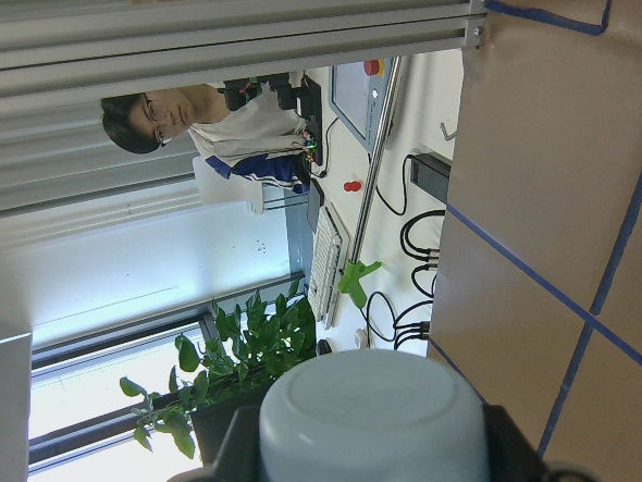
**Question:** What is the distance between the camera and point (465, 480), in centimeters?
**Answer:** 11.0 centimeters

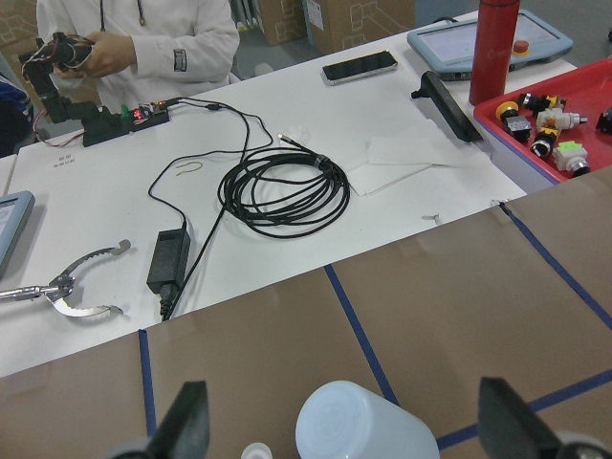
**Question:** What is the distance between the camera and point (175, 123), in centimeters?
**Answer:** 99.6 centimeters

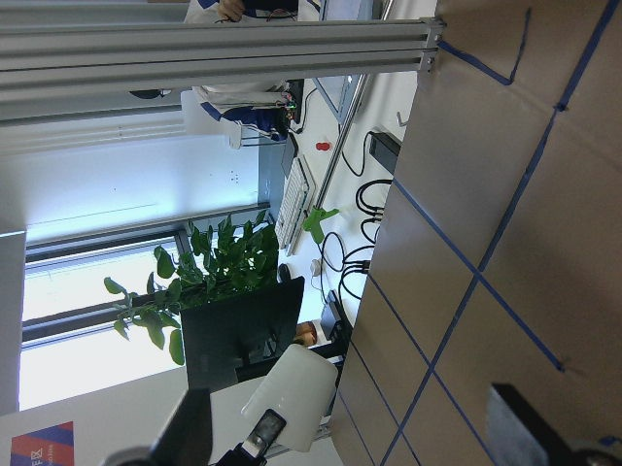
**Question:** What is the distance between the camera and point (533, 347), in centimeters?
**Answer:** 56.5 centimeters

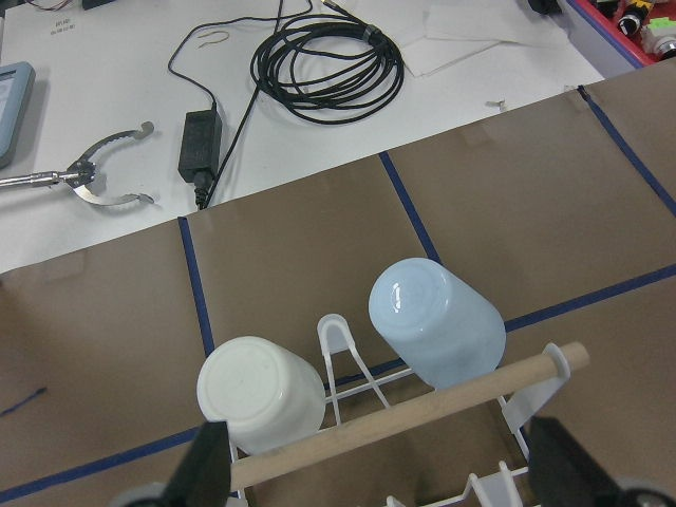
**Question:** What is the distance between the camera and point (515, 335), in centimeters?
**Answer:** 44.2 centimeters

